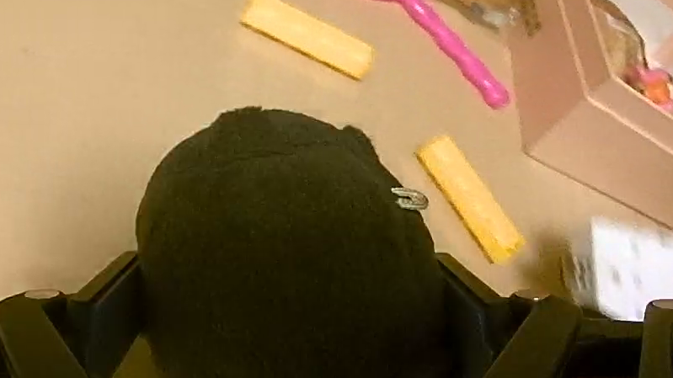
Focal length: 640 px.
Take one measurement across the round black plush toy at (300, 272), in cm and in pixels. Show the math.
Actual size ≈ 5.7 cm
Endpoints: (144, 289), (434, 259)
Size in the image = √((434 - 144)² + (289 - 259)²) = 292 px
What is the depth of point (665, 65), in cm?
47.8
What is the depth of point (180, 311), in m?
0.12
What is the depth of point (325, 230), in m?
0.12
